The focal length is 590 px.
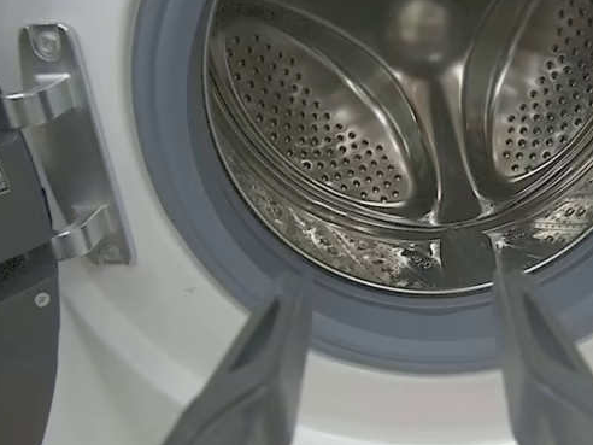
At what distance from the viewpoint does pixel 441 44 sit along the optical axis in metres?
0.669

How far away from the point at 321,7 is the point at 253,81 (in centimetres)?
12.5

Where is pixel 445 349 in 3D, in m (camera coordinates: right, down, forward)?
(0.101, 0.088, 0.397)

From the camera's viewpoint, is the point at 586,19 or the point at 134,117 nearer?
the point at 134,117

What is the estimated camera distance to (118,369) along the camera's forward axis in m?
0.421

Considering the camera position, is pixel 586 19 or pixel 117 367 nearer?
pixel 117 367

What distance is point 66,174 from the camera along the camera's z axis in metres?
0.376

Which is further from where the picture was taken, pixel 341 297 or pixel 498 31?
pixel 498 31

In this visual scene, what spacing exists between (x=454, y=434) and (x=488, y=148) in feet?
1.316

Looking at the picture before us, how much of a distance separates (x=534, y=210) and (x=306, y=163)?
296mm

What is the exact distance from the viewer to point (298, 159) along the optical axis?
78.0 centimetres

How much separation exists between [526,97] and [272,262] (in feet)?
1.386

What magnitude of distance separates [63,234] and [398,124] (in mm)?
460

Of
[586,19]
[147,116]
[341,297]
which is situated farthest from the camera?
[586,19]

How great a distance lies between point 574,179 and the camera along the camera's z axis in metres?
0.681

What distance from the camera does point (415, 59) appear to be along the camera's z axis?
26.86 inches

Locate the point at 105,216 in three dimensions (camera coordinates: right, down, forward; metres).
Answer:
(-0.111, -0.003, 0.382)

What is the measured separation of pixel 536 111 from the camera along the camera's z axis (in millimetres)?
688

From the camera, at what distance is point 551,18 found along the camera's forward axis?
640 mm

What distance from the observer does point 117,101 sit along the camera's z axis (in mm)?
355

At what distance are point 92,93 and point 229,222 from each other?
0.358 ft

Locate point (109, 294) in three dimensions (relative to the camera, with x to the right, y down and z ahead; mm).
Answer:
(-120, 48, 417)

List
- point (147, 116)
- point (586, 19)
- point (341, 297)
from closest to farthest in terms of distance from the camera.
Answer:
point (147, 116) < point (341, 297) < point (586, 19)
